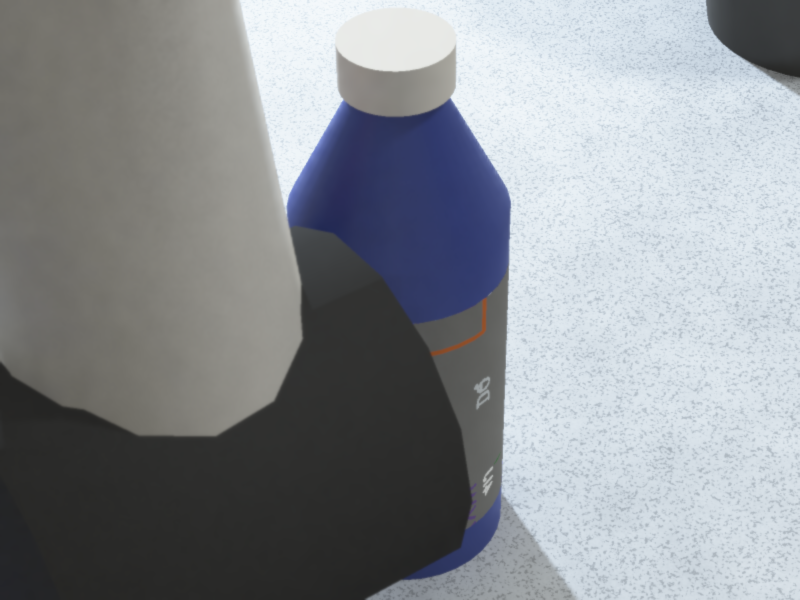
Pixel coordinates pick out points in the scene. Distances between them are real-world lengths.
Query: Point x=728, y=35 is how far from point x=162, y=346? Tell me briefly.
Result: They're about 52.0 cm apart.
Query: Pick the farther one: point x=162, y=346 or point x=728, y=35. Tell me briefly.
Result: Point x=728, y=35.
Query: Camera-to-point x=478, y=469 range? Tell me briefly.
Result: The depth is 49.4 cm.
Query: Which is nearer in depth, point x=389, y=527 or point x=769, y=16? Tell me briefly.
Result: Point x=389, y=527 is the nearer one.
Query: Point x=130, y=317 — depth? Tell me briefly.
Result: That's 24.9 cm.
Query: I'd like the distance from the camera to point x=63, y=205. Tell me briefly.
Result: Roughly 24.1 cm from the viewpoint.
